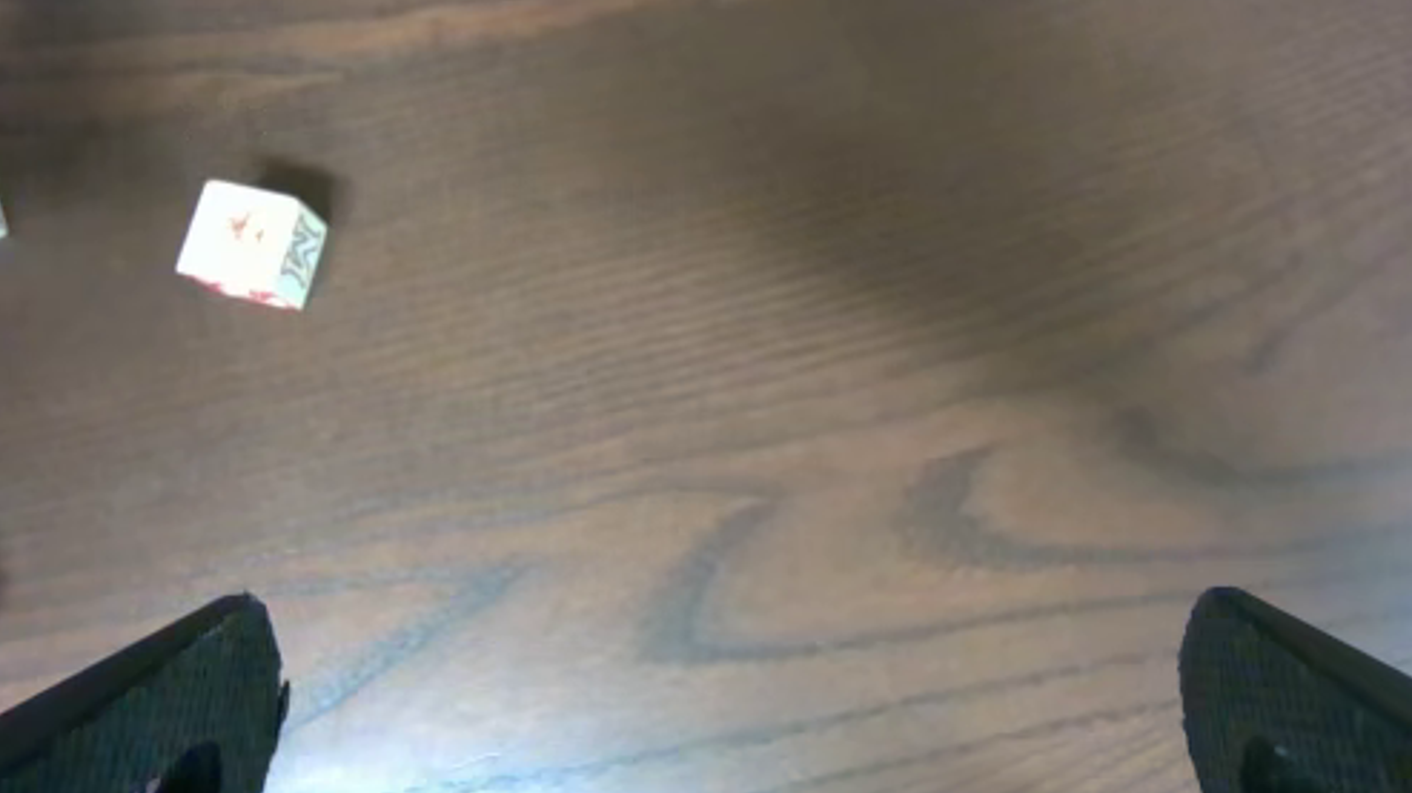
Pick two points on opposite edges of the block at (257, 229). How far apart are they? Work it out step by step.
Actual span ≈ 3.3 cm
Edge pixels: (238, 295), (268, 193)
Apparent span = √((268 - 238)² + (295 - 193)²) = 106 px
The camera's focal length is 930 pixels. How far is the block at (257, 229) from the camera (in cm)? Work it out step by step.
Depth = focal length × actual span / apparent span = 930 × 3.3 / 106 = 29.0 cm
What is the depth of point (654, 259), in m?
0.32
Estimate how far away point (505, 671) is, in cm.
29.2
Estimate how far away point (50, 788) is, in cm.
6.7
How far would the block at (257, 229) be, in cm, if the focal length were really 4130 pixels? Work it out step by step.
Depth = focal length × actual span / apparent span = 4130 × 3.3 / 106 = 128.6 cm
